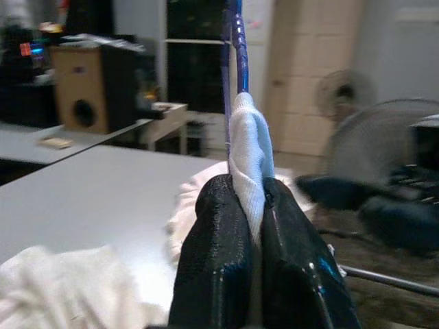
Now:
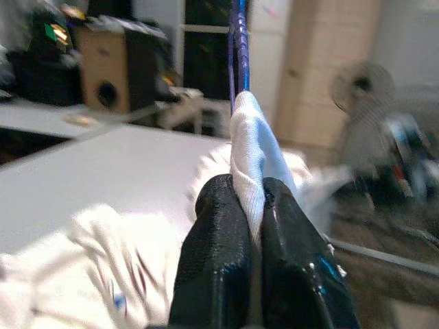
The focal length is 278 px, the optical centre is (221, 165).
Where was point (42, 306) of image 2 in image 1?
out of view
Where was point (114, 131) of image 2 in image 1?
[92, 154]
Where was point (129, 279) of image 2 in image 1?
out of view
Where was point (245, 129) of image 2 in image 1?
moved
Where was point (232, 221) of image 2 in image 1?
on the gripper
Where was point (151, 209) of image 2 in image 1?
[126, 246]
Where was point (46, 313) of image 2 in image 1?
out of view
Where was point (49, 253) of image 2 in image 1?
out of view
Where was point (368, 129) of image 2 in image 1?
[355, 142]
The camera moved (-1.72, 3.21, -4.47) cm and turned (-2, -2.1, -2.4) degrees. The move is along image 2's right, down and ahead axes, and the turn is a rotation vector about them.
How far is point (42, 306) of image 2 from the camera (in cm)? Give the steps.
Match in image 1: out of view, so can't triangulate
Depth by eye ≈ 32.5 cm
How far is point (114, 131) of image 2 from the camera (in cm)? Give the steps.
Match in image 1: (92, 154)
Lens distortion: small
Without the rotation = (92, 154) rotated by (2, 2.1, 2.4) degrees = (105, 139)
Disparity in x = 105 − 114 = -9 px, too small to triangulate
Depth by eye ≈ 100.0 cm
